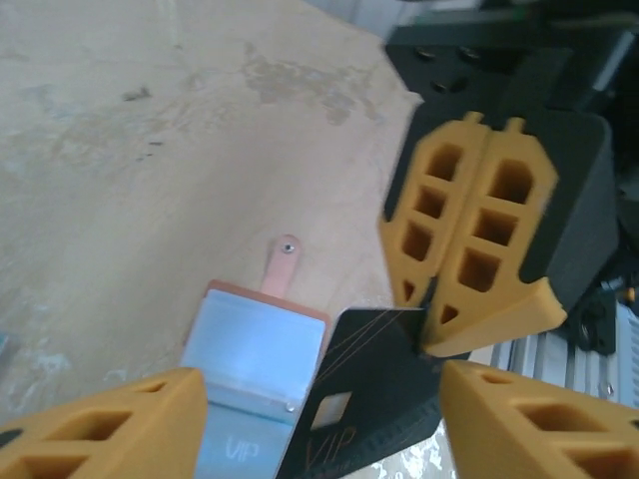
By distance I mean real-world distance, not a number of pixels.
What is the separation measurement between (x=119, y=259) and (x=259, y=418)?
0.169 m

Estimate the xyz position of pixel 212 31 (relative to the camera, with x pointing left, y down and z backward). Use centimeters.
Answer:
(13.5, -26.8, -50.3)

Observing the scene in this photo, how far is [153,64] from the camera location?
0.448m

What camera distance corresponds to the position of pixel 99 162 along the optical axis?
362mm

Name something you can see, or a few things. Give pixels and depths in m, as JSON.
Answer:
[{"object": "blue card marked VIP", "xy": [225, 443], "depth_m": 0.257}, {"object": "black card", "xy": [364, 394], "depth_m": 0.102}]

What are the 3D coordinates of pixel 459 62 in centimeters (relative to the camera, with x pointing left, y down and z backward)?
(-4.3, -5.2, -11.6)

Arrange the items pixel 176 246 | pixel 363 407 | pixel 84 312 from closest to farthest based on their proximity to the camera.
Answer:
pixel 363 407
pixel 84 312
pixel 176 246

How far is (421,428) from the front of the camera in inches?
5.25

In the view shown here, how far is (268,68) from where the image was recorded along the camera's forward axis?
1.601 ft

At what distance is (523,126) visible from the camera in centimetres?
9.5

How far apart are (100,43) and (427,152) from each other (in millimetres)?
482

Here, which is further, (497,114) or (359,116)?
(359,116)

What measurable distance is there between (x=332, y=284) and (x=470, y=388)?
27.2cm

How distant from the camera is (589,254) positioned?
0.344 ft

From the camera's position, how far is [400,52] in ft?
0.421

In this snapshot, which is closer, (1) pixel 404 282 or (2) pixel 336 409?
(2) pixel 336 409

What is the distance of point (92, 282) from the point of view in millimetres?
303

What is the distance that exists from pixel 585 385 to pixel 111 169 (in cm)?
47.5
